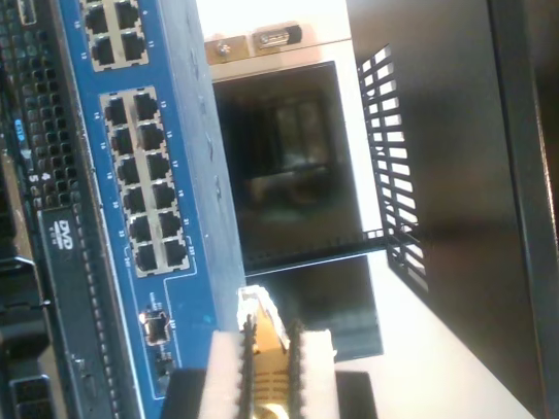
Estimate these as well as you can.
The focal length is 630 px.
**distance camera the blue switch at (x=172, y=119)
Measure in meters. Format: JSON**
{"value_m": 0.297}

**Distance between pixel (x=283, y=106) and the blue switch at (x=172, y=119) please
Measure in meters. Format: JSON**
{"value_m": 0.675}

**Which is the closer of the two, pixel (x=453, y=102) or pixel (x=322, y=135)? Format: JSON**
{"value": "pixel (x=453, y=102)"}

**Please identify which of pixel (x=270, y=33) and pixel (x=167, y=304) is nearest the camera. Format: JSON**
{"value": "pixel (x=167, y=304)"}

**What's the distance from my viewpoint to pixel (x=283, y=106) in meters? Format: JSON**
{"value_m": 0.960}

